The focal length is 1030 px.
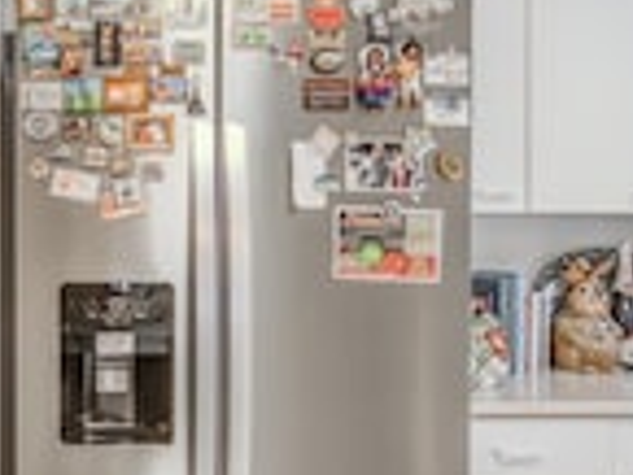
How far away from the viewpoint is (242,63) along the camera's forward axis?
6.53 ft

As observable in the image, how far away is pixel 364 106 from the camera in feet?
6.73

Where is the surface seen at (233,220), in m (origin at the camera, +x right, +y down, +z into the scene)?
(-0.18, -0.03, 1.96)

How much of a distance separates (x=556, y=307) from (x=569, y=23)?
2.58 ft

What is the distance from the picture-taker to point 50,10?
1915 mm

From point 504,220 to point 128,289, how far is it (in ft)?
4.83

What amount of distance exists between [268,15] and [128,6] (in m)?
0.27

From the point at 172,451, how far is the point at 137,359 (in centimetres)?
19

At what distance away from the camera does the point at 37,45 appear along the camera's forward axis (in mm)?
1909

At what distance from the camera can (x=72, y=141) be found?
1.91m

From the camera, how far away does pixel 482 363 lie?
2697 millimetres

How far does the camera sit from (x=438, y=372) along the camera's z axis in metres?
2.10

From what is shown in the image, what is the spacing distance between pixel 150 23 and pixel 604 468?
4.67 ft

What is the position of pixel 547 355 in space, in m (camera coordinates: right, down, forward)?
(0.59, 0.32, 3.03)

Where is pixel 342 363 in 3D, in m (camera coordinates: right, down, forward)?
(0.03, 0.24, 2.05)

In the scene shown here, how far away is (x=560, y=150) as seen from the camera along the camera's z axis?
9.34ft

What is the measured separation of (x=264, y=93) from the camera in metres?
2.00

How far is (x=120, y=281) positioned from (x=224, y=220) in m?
0.23
